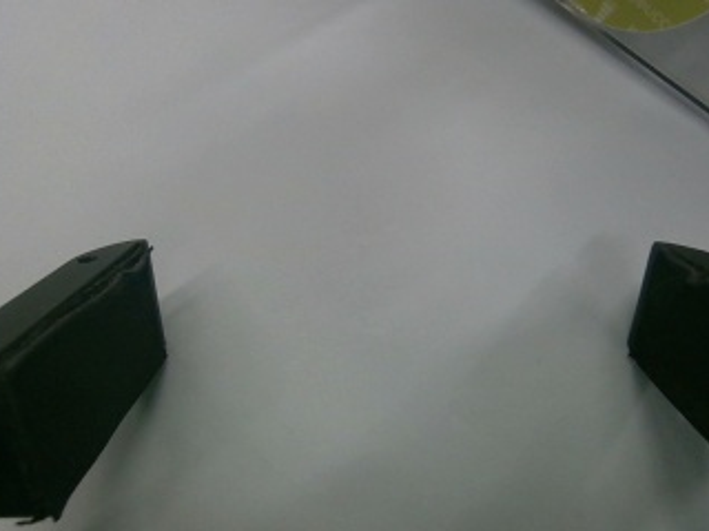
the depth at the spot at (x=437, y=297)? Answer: I'd say 10.1 cm.
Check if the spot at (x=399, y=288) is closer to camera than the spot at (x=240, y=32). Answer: Yes
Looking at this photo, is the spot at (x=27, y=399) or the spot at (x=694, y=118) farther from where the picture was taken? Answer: The spot at (x=694, y=118) is further away.
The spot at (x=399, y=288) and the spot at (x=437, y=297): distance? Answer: I'd say 0.8 cm.
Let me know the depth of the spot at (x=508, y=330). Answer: Depth: 9.8 cm.
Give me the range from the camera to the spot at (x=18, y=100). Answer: Around 12.3 cm.
